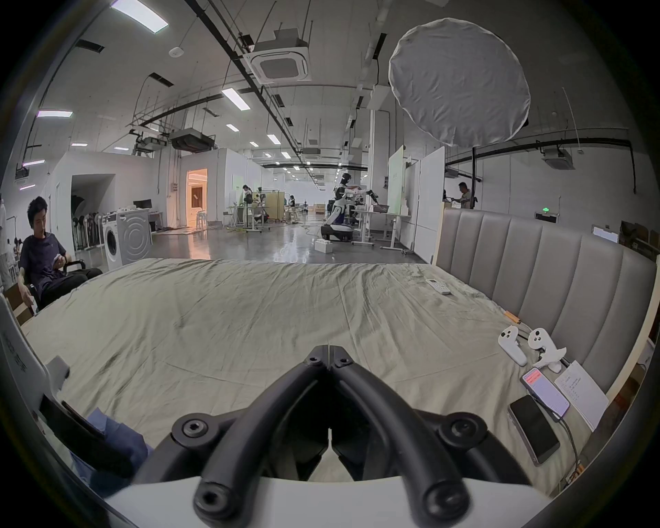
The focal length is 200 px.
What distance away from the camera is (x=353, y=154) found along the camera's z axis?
21.829 feet

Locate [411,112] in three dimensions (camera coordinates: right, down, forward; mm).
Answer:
(509, -948, 904)

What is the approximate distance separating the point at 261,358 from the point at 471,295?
2.534 ft

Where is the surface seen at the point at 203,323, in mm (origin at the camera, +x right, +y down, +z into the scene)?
(-339, 159, 435)

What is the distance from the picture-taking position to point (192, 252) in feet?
10.272

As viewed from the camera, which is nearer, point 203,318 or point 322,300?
point 203,318

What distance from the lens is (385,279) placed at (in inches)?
32.55

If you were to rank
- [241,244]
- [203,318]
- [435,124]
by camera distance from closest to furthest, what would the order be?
1. [203,318]
2. [435,124]
3. [241,244]

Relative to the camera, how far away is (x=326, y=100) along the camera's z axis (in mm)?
5097

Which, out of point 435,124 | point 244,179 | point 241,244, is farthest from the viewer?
point 244,179

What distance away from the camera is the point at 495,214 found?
60.4 centimetres

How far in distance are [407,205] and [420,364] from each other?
3883mm

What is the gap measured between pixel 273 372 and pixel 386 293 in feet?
1.623

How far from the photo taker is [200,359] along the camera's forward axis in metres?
0.317

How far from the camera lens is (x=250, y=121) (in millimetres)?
5551

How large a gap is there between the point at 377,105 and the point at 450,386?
5.338 m

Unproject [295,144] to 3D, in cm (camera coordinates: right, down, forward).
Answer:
(-139.5, -484.7, 685.3)

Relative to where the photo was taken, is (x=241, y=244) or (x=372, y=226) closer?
(x=241, y=244)

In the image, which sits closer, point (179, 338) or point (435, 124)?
point (179, 338)

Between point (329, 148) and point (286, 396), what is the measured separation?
828.0cm

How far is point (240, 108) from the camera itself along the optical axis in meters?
3.540

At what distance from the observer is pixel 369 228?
4584mm

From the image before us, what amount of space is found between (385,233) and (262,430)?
204.01 inches
